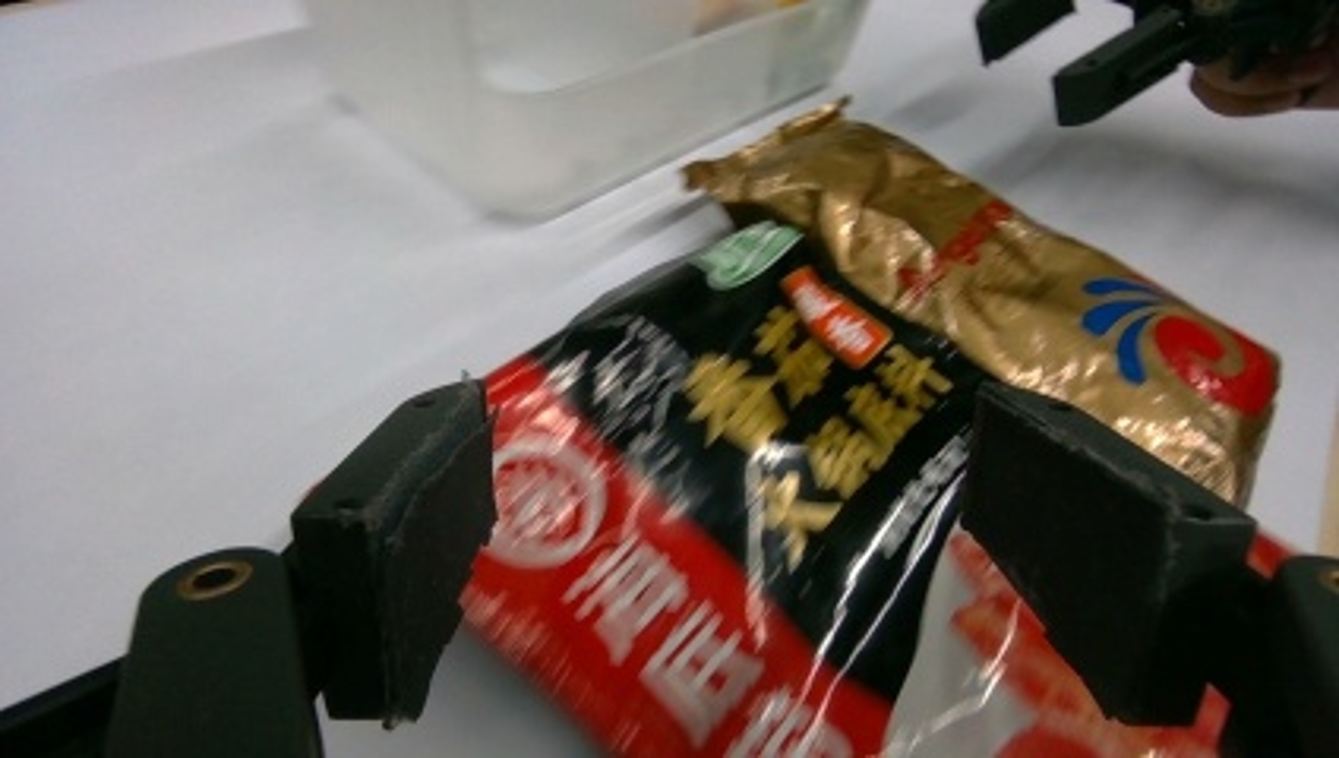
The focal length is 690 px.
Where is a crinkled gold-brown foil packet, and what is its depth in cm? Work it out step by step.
Location: (1072, 326)
Opposite edges: (753, 146), (1262, 435)
Apparent size = sqrt((1262 - 753)^2 + (435 - 146)^2) = 585 px
Real size ≈ 17.6 cm
Distance = focal length * real size / apparent size = 690 * 17.6 / 585 = 20.8 cm
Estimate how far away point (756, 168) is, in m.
0.229
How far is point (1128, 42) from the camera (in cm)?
22.6
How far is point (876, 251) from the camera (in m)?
0.211
